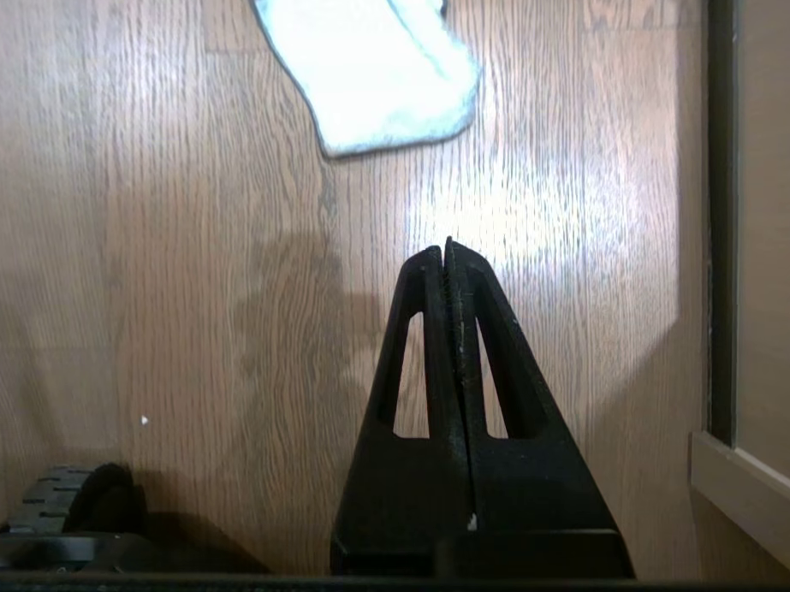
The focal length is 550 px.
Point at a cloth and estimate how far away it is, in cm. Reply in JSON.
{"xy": [381, 67], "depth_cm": 53.2}
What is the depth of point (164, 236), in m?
0.568
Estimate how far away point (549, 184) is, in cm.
56.0
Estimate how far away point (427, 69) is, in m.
0.524
